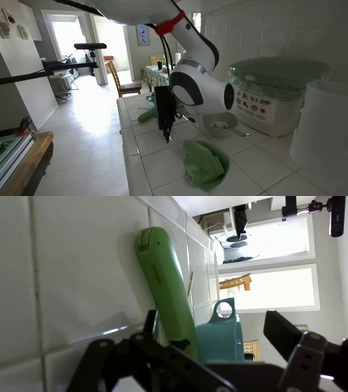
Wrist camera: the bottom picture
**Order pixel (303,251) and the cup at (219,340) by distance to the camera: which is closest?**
The cup at (219,340)

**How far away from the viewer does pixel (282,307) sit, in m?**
About 4.62 meters

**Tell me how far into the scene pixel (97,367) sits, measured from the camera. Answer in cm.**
About 9 centimeters

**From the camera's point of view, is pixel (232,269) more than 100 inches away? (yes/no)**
Yes

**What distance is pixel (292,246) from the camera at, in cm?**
About 450 centimeters

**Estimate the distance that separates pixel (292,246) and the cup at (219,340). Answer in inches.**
About 201 inches

